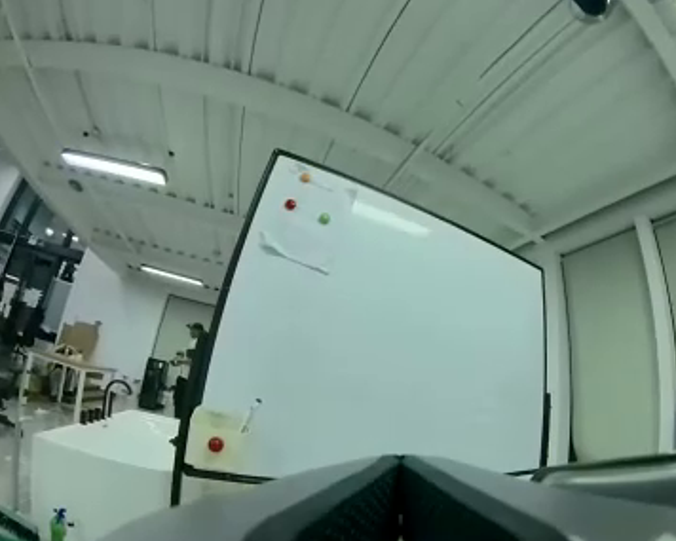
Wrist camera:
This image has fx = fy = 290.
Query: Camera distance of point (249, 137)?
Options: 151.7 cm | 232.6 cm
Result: 232.6 cm
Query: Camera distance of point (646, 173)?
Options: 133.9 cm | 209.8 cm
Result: 133.9 cm
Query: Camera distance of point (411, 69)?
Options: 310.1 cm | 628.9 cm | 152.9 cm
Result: 152.9 cm
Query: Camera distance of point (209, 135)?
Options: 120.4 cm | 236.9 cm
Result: 236.9 cm
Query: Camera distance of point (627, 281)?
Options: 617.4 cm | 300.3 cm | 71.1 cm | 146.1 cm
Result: 146.1 cm
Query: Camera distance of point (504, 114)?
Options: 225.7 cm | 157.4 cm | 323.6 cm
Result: 157.4 cm
